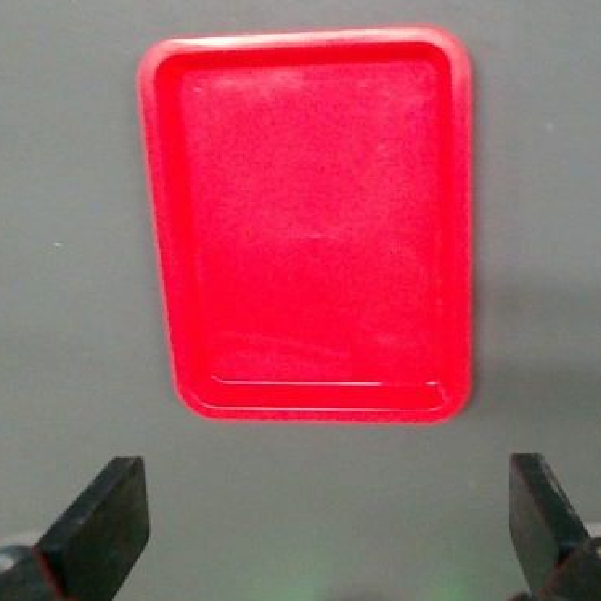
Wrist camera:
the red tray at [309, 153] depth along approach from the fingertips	0.377 m.
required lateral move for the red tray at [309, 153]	Left.
